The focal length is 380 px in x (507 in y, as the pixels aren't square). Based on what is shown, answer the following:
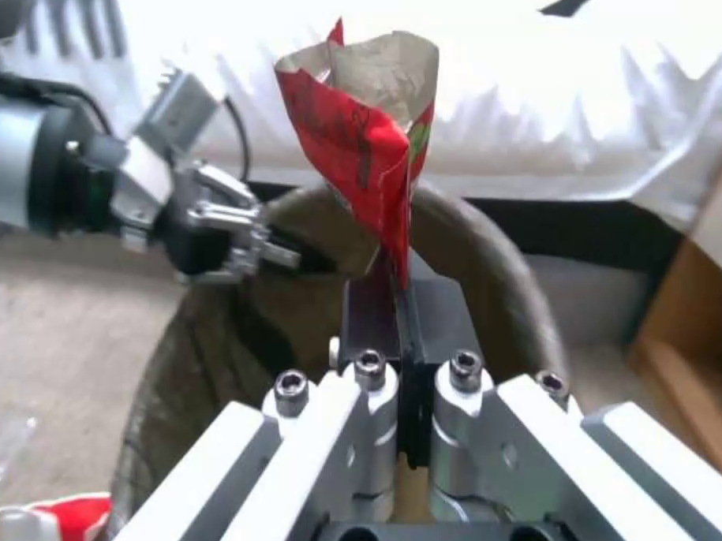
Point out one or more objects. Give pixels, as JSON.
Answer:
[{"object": "red wrapper", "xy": [361, 145]}]

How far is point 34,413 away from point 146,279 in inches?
12.05

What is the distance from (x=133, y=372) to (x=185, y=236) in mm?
569

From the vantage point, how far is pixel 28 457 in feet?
2.04

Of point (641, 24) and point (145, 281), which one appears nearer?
point (641, 24)

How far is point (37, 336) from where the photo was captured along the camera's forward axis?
770 millimetres

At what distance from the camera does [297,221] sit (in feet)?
1.10

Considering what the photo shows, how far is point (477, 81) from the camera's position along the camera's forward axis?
0.66m

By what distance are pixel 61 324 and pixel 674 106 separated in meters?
1.17

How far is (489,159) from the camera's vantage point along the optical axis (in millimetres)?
712

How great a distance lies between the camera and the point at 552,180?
2.362 feet

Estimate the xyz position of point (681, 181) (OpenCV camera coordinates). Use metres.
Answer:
(0.629, -0.131, 0.754)

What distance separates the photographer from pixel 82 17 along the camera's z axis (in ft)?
2.20

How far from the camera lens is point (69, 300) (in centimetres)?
84.3

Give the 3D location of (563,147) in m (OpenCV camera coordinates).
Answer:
(0.360, -0.165, 0.687)

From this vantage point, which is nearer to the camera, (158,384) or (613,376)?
(158,384)

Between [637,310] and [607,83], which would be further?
[637,310]

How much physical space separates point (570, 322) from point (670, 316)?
21.5 centimetres
